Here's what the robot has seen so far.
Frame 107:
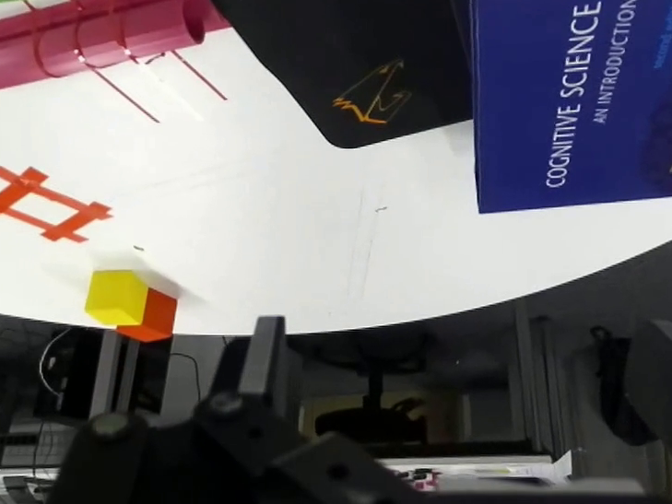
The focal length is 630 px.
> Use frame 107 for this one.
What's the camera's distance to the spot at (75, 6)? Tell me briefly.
Around 1.2 feet.
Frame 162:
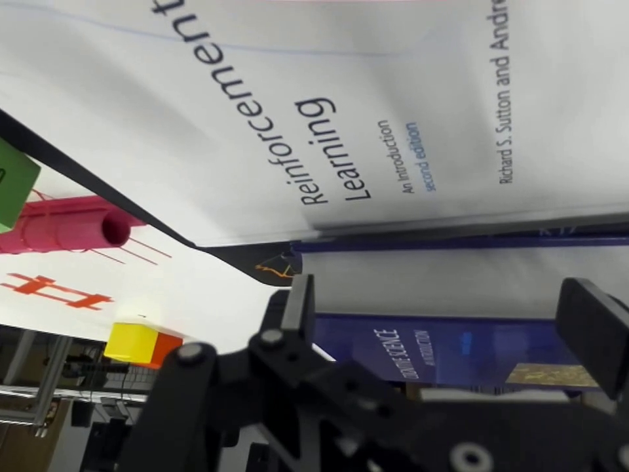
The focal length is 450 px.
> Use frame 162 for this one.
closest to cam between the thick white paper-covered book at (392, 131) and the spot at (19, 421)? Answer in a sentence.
The thick white paper-covered book at (392, 131) is nearer.
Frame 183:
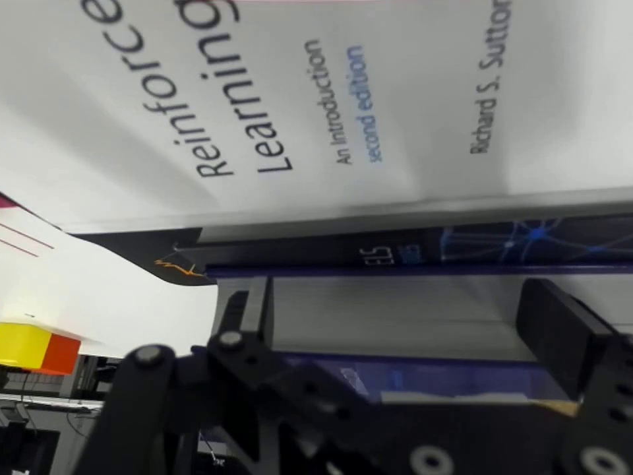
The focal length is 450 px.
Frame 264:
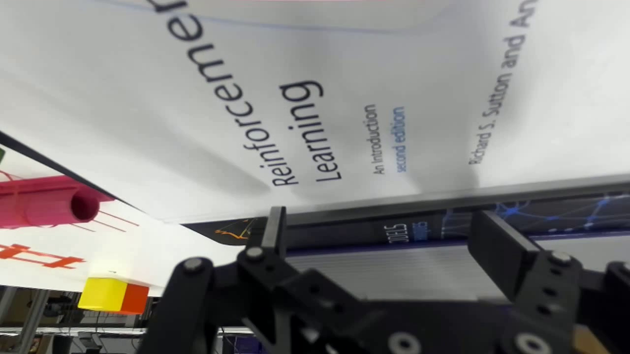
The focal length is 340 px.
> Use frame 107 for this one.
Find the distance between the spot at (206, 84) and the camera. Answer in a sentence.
It's roughly 1.4 feet from the lens.
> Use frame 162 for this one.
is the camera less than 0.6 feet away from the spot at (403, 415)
yes
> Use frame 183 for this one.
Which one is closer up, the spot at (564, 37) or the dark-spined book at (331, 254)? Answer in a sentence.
The spot at (564, 37) is nearer the lens.
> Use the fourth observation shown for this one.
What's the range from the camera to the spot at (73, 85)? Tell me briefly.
Maybe 0.3 feet.
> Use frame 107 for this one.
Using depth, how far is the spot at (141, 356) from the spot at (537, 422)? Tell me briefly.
6.5 feet or so.
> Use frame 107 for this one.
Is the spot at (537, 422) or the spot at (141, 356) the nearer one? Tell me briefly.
The spot at (537, 422), I think.
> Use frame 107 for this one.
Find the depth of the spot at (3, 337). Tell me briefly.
Estimated at 11.1 feet.
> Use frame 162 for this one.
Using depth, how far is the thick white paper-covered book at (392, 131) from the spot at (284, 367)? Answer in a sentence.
The distance is about 0.3 feet.
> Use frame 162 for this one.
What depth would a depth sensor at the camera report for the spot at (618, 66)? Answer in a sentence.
That's 0.4 feet.
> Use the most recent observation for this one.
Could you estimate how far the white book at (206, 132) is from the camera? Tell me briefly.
Around 0.4 feet.
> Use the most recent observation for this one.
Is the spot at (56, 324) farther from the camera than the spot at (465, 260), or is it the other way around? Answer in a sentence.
The spot at (56, 324), it's more distant.
